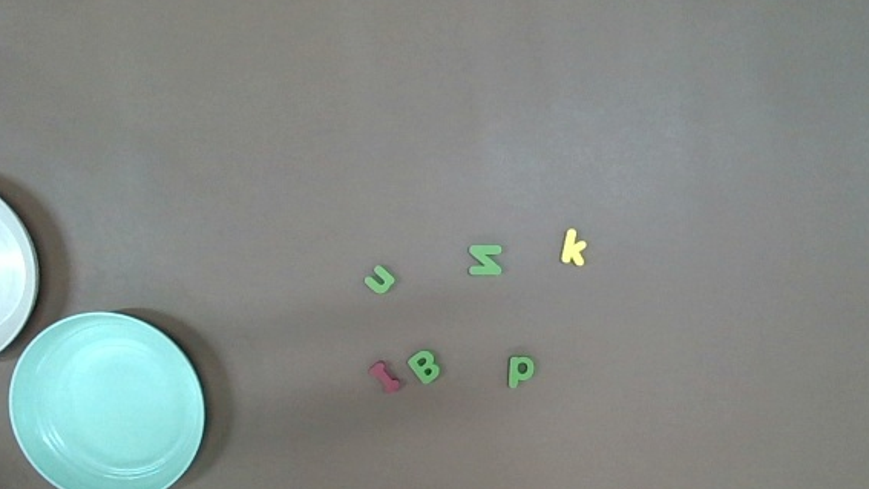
Please say whether the green plate @ (106, 396) is too wide for gripper fingers that open to 9 cm. -> Yes.
Is the green letter @ (480, 252) sitting left or right of the green plate @ (106, 396) in the photo? -> Right.
Judging by the image, which way, down or up, should the green letter @ (480, 252) go to reach the green plate @ (106, 396)? -> Down.
